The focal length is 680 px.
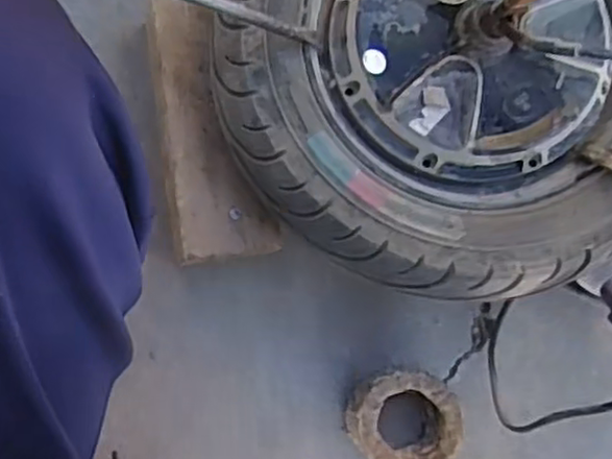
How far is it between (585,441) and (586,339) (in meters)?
0.101

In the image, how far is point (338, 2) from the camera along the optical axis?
564 millimetres

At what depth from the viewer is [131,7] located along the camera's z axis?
26.70 inches

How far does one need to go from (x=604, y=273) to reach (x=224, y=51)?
43.7cm

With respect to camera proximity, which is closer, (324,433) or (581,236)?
(581,236)

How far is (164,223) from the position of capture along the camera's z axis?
64.5cm

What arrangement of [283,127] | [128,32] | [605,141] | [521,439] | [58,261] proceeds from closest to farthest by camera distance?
1. [58,261]
2. [283,127]
3. [605,141]
4. [128,32]
5. [521,439]

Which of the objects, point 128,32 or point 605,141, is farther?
point 128,32

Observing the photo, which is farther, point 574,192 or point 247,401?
point 247,401

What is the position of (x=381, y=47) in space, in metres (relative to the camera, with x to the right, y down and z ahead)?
(0.052, -0.140, 0.552)

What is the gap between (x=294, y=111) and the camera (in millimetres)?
532

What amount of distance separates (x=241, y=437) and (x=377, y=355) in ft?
0.518

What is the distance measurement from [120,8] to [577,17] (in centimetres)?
40.6

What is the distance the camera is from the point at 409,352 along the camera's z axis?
2.342ft

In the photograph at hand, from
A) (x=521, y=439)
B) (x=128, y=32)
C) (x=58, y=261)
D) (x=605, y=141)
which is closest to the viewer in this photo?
(x=58, y=261)

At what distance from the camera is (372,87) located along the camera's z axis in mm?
545

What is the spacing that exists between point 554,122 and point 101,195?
0.418 meters

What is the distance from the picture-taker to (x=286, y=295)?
0.691 meters

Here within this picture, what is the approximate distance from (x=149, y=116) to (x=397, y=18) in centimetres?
24.9

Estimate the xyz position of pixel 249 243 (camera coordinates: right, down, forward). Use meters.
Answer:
(-0.052, 0.013, 0.596)

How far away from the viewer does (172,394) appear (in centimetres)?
64.4

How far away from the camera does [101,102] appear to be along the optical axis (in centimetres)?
23.2

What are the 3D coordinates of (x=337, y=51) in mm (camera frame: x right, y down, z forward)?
(20, -140, 558)
